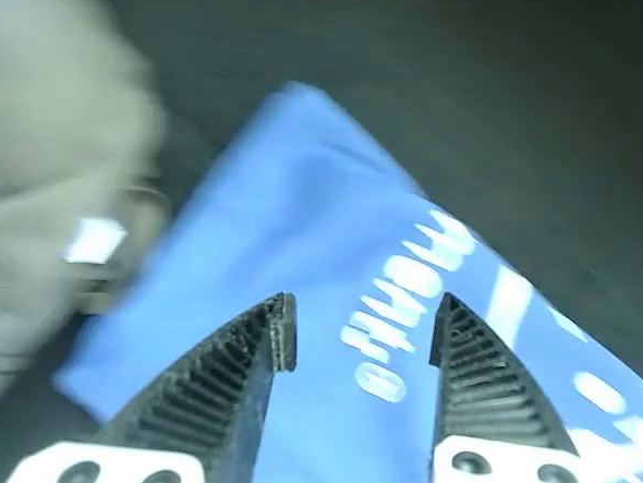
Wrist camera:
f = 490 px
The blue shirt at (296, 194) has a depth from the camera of 22 centimeters.
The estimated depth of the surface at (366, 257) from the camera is 22 centimeters.
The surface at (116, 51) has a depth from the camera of 23 centimeters.
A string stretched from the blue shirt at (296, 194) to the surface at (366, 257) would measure 4 centimeters.
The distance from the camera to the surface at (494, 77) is 22 centimeters.
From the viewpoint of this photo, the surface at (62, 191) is 23 centimeters away.
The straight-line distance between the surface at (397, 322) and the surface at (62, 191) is 16 centimeters.
